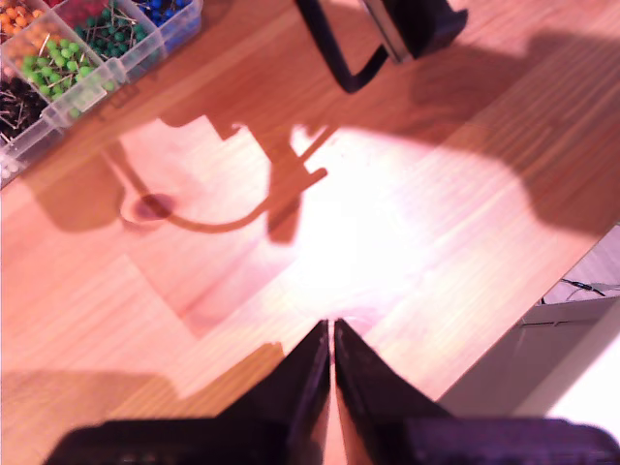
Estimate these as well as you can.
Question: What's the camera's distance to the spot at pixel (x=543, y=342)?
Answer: 209 mm.

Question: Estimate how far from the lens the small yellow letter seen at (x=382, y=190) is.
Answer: Not in view.

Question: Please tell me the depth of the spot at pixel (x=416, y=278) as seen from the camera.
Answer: 197 mm.

